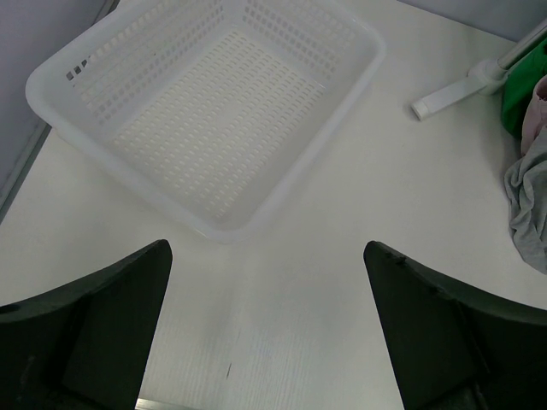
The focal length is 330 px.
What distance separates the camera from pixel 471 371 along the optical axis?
0.072m

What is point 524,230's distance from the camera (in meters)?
0.481

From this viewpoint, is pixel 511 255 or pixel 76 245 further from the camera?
pixel 511 255

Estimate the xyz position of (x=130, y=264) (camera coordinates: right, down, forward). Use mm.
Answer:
(-49, 19, 112)

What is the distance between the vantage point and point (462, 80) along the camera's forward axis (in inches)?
21.71

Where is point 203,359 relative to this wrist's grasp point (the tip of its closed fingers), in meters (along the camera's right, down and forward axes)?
(-0.075, 0.145, 0.210)

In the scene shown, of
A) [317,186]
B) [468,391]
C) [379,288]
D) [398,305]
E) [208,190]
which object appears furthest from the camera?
[317,186]

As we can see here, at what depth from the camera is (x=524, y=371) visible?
5.8cm

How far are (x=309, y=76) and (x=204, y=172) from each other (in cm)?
22.5

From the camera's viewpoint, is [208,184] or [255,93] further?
[255,93]

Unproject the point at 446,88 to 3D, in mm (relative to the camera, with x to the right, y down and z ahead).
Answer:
(279, -194, 535)

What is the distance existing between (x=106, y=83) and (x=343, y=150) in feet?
1.037

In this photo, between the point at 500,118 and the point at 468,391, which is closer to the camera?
the point at 468,391

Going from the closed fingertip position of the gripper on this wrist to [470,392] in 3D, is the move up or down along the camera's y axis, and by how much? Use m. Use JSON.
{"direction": "down", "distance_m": 0.022}

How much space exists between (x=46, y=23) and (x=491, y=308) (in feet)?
1.792

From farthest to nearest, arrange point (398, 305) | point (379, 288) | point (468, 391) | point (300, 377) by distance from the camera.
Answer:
point (300, 377) > point (379, 288) > point (398, 305) > point (468, 391)

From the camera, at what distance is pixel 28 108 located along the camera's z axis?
0.417 meters

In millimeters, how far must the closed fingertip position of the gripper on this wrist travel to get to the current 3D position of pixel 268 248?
265

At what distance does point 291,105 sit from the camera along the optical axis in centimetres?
48.6

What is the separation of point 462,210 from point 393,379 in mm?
261

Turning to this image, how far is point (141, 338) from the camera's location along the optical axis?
0.383 ft

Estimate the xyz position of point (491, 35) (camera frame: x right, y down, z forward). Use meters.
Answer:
(0.420, -0.334, 0.637)

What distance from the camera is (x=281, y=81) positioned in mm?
496

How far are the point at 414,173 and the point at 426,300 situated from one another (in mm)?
440

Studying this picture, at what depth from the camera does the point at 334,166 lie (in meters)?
0.471

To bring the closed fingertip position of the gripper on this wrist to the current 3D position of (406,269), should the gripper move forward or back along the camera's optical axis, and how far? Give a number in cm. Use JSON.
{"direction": "back", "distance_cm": 4.1}

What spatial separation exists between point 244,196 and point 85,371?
34.8 centimetres
